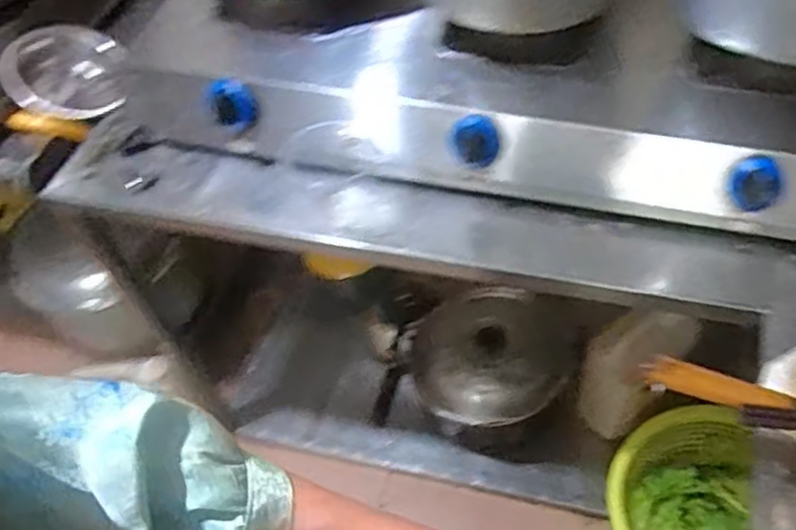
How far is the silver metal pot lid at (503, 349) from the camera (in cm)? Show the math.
Edges: (407, 356), (577, 357)
True span ~ 31.2 cm
Span in pixels = sqrt((577 - 407)**2 + (357 - 356)**2) = 170 px
Focal length ~ 710 px
Distance = focal length * true span / span in pixels = 710 * 31.2 / 170 = 130.3 cm
